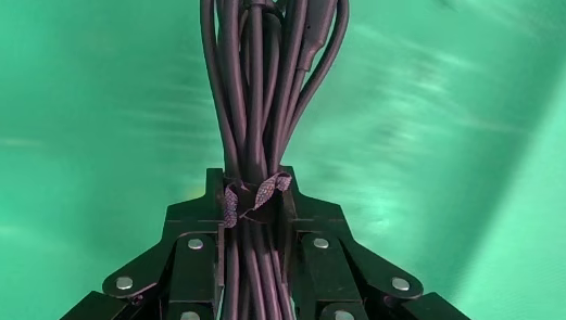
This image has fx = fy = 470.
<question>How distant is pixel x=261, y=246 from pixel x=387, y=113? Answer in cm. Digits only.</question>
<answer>7.5</answer>
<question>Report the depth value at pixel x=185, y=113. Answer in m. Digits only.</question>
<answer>0.180</answer>
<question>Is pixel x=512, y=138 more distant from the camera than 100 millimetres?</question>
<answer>Yes</answer>
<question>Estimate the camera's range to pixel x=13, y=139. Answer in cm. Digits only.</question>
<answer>17.6</answer>
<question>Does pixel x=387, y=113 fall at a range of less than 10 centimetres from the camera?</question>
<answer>No</answer>
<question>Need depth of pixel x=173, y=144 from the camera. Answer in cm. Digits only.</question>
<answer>18.2</answer>
